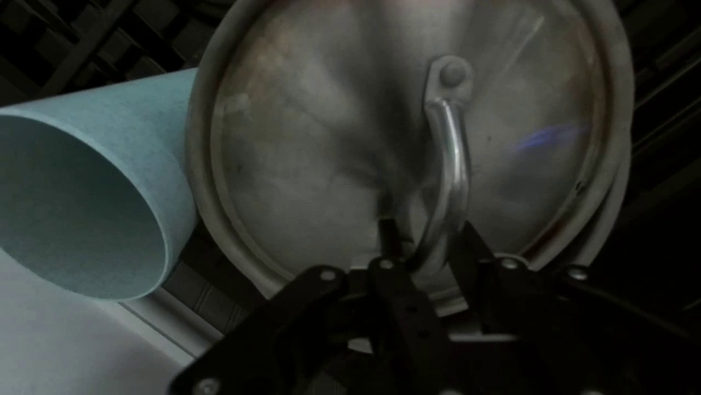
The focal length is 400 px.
Question: The lid near [372, 142]: more than 8.1 cm from the lens or not?
Answer: Yes

Question: What distance separates pixel [369, 210] from the handle near [453, 148]?
Answer: 5.0 cm

Question: Compute the norm of the vector from pixel [569, 263] to the lid near [372, 142].
Answer: 13.3 cm

Question: The handle near [453, 148] is how far from the camera?
Answer: 14.2 cm

Question: Could you work out the distance between pixel [142, 188] and pixel [515, 270]?
Answer: 13.0 cm

